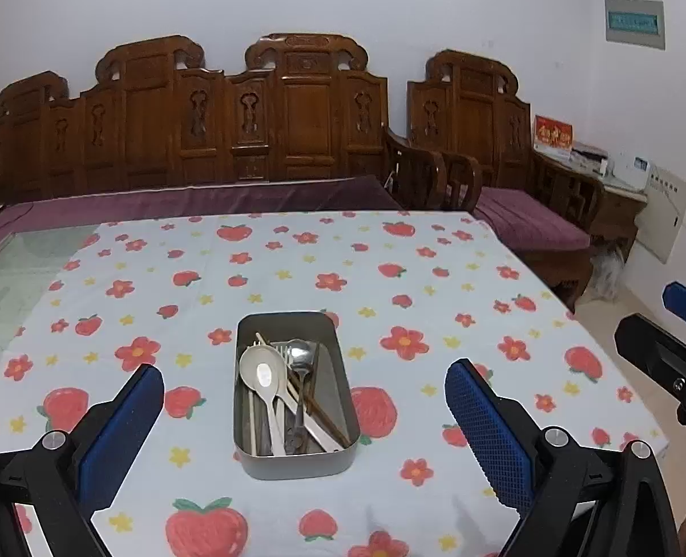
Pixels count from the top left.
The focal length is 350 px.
Operator: How far does the camera sit from the table at (249, 272)?
1) 40 centimeters
2) 26 centimeters
3) 62 centimeters
4) 16 centimeters
Robot: 3) 62 centimeters
Operator: Measure the straight-line distance from the steel spoon at (300, 355) to the cream plastic spoon at (262, 373).
1) 6 centimeters
2) 12 centimeters
Robot: 1) 6 centimeters
Operator: how far away is the rectangular metal tin at (296, 395) from the camera in this shot
1) 39 centimeters
2) 20 centimeters
Robot: 1) 39 centimeters
Operator: The cream plastic spoon at (262, 373) — depth?
1) 19 centimeters
2) 40 centimeters
Robot: 2) 40 centimeters
